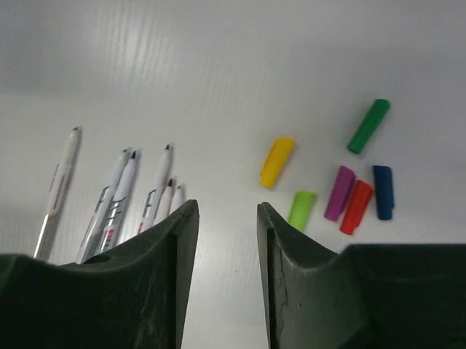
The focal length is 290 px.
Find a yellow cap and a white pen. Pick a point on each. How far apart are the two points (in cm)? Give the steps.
Yellow cap: at (282, 147), depth ≈ 21.6 cm
White pen: at (59, 187), depth ≈ 24.1 cm
Difference in the image plane ≈ 18.8 cm
Depth difference = 24.1 - 21.6 = 2.5 cm
Distance = √(difference in the image plane² + depth difference²) = √(18.8² + 2.5²) = 19.0 cm
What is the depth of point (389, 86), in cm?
20.9
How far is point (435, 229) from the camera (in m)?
0.215
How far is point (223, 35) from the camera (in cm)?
21.7
